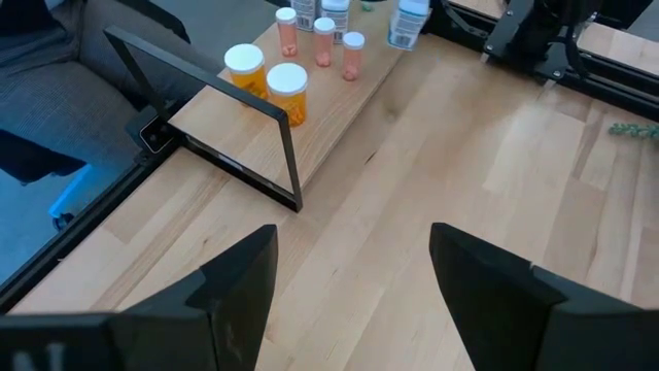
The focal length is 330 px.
Sliding the black frame bar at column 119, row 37 straight sideways in the image until it meets the orange medicine bottle at column 353, row 37, which direction would it travel: right or left? Format: JSON
=> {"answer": "right"}
Should someone push the black frame bar rightward, as the camera sees it, to bring it within the gripper's reach? Format: JSON
=> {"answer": "yes"}
Should a hand pushing the white bottle at column 406, row 30 toward the gripper rest on its right side, camera's view? Format: JSON
=> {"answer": "yes"}
